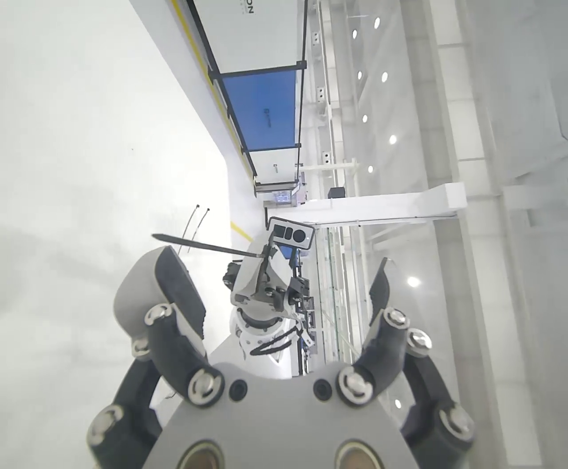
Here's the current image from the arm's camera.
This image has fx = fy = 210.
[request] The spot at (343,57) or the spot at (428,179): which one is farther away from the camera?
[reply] Of the pair the spot at (343,57) and the spot at (428,179), the one farther out is the spot at (343,57).
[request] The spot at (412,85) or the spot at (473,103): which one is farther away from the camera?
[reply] Of the pair the spot at (412,85) and the spot at (473,103), the one farther out is the spot at (412,85).
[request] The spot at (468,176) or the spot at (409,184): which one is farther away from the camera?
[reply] Of the pair the spot at (468,176) and the spot at (409,184), the one farther out is the spot at (409,184).
